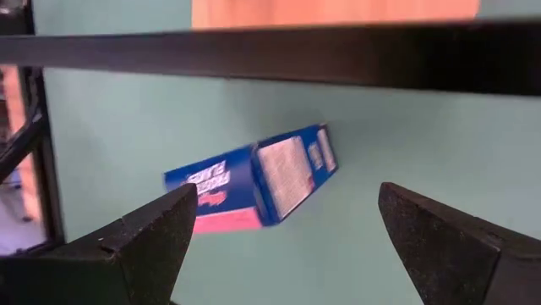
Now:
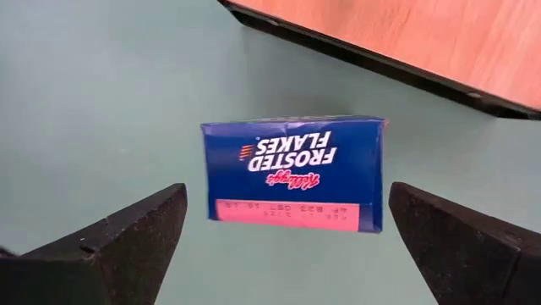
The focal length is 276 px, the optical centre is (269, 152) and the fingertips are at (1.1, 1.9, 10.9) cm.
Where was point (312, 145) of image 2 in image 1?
[216, 173]
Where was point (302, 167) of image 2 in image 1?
[214, 188]
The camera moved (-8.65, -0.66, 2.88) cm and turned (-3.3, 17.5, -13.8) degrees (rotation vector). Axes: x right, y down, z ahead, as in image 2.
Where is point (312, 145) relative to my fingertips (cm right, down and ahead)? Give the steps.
Same point in image 1: (216, 173)
Lens distortion: small
With the camera's turn undone = (216, 173) rotated by (3.3, -17.5, 13.8) degrees = (119, 133)
Disparity in x = 119 - 312 = -193 px
Pixels from centre = 119 - 269 = -150 px
Depth = (focal length * move right - pixels from centre * move ahead) / disparity = (276 * (-8.65) - (-150) * 2.88) / (-193) = (-2387.4 - (-432)) / (-193) = -1955.4 / (-193) = 10.1 cm
Right of the camera = (x - centre x) * depth / focal length = (312 - 269) * 10.1 / 276 = 1.6 cm
Down from the camera = (y - centre y) * depth / focal length = (145 - 152) * 10.1 / 276 = -0.3 cm
From the fingertips = (right, down, depth) - fingertips = (1.6, -0.3, 10.1) - (1.1, 1.9, 10.9) = (0.5, -2.2, -0.8) cm
Between the fingers? no
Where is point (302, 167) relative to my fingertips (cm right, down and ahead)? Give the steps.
Same point in image 1: (214, 188)
Lens distortion: small
With the camera's turn undone = (214, 188) rotated by (3.3, -17.5, 13.8) degrees = (113, 149)
Disparity in x = 113 - 302 = -189 px
Pixels from centre = 113 - 269 = -156 px
Depth = (focal length * move right - pixels from centre * move ahead) / disparity = (276 * (-8.65) - (-156) * 2.88) / (-189) = (-2387.4 - (-449.28)) / (-189) = -1938.12 / (-189) = 10.3 cm
Right of the camera = (x - centre x) * depth / focal length = (302 - 269) * 10.3 / 276 = 1.2 cm
Down from the camera = (y - centre y) * depth / focal length = (167 - 152) * 10.3 / 276 = 0.6 cm
From the fingertips = (right, down, depth) - fingertips = (1.2, 0.6, 10.3) - (1.1, 1.9, 10.9) = (0.1, -1.3, -0.6) cm
Between the fingers? maybe
